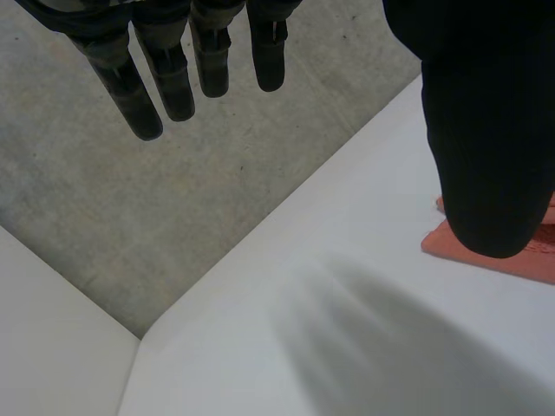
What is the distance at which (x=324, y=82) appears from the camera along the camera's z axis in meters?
0.641

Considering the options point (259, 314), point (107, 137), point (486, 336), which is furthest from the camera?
point (107, 137)

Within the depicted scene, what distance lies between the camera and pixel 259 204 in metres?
0.651

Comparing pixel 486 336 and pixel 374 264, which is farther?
pixel 374 264

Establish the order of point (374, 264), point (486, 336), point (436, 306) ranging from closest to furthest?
point (486, 336), point (436, 306), point (374, 264)

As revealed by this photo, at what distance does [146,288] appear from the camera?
0.630 m

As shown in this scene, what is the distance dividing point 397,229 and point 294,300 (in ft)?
0.399

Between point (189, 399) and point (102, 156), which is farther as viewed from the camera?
point (102, 156)

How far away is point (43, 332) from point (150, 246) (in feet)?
0.689

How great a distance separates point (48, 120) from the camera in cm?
55.1

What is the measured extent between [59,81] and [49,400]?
0.466m

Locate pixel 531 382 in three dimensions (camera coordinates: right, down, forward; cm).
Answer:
(11.0, 7.5, 14.7)

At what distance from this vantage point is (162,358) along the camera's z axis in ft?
1.540

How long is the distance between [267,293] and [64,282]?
15.33 inches

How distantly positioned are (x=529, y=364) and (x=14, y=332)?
52.0 cm

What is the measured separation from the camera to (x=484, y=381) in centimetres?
16.0

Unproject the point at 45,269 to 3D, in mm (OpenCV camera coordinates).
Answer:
(-383, 97, 555)

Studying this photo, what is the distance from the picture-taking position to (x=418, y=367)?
190 mm

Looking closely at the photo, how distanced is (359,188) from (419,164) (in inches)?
3.42

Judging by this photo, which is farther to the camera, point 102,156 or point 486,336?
point 102,156

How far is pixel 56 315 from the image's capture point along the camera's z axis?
0.494 m

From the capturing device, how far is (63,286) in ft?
1.839

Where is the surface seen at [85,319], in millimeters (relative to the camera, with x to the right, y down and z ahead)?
(-308, 174, 539)
